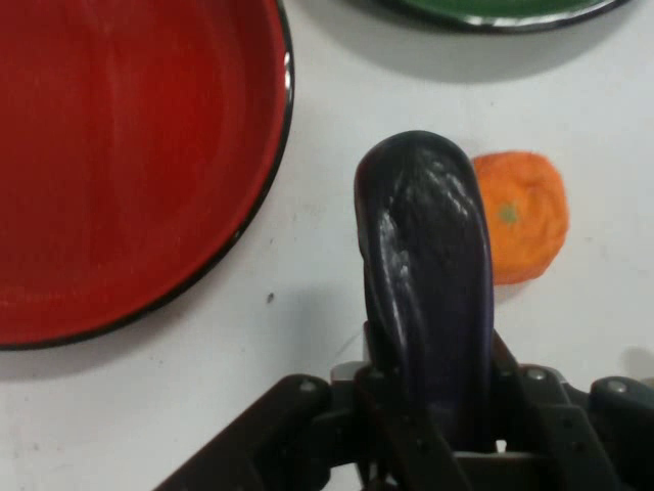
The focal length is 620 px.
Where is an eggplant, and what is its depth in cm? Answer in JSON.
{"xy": [429, 276], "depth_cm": 15.0}
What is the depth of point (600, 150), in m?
0.31
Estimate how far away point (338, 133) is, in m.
0.31
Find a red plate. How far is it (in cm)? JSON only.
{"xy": [122, 163], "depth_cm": 30.2}
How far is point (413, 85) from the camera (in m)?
0.31
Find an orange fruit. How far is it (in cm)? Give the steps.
Position in the image: (523, 216)
Edges: (515, 151), (537, 277)
Span in pixels = √((537 − 515)² + (277 − 151)²) = 128 px
Physical span ≈ 5.7 cm
Depth = focal length × physical span / span in pixels = 620 × 5.7 / 128 = 27.6 cm
